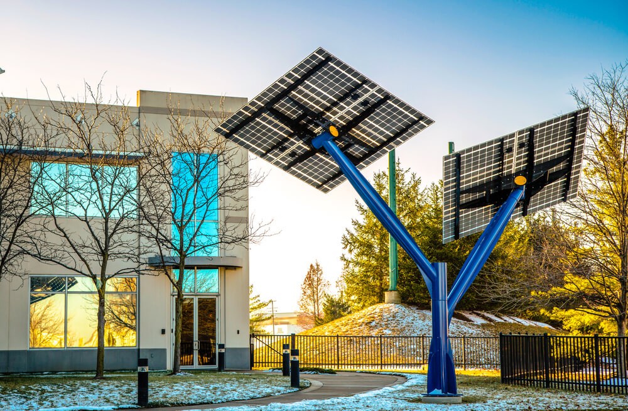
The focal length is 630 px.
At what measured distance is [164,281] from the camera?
23984mm

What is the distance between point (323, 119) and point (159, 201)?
945 centimetres

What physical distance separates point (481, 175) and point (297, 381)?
23.2 feet

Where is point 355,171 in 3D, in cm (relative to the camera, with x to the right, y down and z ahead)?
(95, -78, 1425)

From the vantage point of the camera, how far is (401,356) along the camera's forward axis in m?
30.4

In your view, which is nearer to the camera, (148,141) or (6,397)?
(6,397)

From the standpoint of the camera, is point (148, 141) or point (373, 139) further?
point (148, 141)

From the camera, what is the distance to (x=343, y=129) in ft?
52.0

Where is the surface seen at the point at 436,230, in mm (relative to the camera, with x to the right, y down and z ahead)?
(8410, 1742, 42969)

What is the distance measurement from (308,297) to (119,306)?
46.8m

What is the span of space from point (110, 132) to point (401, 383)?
569 inches

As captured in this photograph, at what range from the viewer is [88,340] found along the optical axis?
23250 mm

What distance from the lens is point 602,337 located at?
49.3 ft

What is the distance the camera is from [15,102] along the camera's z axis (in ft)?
73.4

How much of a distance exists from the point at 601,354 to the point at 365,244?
32.8 meters

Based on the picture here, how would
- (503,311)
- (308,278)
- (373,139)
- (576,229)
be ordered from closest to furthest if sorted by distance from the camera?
(373,139), (576,229), (503,311), (308,278)

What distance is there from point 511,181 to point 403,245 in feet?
12.4

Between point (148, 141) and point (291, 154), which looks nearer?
point (291, 154)

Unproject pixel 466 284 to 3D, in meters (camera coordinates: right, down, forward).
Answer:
(3.29, 1.72, 13.55)

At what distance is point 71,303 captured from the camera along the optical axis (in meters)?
23.1

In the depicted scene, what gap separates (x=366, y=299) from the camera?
4909 centimetres

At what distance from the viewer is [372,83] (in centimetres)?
1476

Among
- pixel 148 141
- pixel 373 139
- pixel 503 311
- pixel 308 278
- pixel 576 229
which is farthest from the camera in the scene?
pixel 308 278
